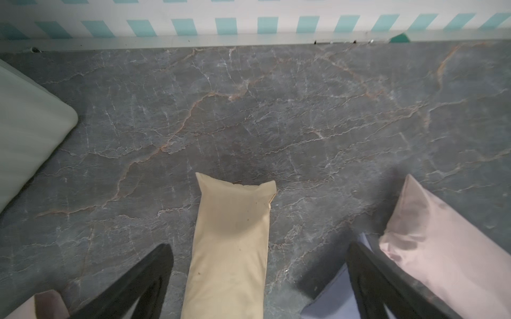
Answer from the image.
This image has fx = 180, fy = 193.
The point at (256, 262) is 36 mm above the table.
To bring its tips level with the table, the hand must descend 94 mm.
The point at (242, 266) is 42 mm above the table.
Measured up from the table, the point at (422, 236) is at 39 mm.
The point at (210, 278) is 43 mm above the table.
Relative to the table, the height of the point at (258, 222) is 36 mm.
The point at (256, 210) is 37 mm above the table.
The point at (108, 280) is 0 mm above the table.
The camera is 198 mm above the table.
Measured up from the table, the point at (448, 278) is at 38 mm.
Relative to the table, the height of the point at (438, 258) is 40 mm.
